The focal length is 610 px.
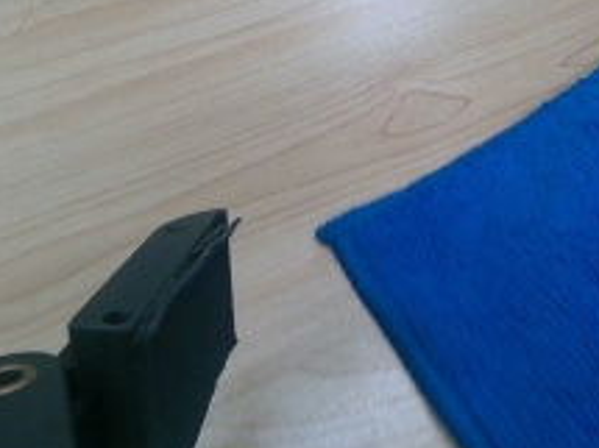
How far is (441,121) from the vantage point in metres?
0.18

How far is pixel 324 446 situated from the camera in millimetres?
133

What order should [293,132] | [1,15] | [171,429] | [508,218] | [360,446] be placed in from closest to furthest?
1. [171,429]
2. [360,446]
3. [508,218]
4. [293,132]
5. [1,15]

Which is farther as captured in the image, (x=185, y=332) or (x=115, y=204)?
(x=115, y=204)

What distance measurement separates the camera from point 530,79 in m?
0.19

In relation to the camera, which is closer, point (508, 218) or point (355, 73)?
point (508, 218)

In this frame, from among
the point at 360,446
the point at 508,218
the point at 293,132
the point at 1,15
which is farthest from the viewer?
the point at 1,15

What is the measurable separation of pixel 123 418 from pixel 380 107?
133mm

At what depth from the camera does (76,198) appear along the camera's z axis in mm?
165

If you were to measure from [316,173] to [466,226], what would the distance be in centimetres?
4.4

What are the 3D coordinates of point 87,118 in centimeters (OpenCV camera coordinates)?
(-6.0, -3.0, 17.9)

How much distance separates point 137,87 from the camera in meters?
0.19

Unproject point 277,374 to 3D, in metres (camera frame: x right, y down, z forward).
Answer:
(-0.005, 0.035, 0.141)

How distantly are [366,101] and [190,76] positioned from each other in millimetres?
54

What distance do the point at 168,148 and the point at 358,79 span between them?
61 millimetres

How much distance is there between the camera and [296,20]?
0.20 metres

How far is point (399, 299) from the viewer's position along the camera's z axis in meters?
0.15

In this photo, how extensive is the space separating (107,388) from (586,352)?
0.371ft

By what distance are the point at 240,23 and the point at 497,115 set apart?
8.8cm

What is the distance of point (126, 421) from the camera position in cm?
7.2

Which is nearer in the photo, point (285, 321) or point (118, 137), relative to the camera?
point (285, 321)

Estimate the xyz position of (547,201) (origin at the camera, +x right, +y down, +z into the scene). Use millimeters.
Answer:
(68, -6, 159)

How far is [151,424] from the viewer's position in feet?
0.24
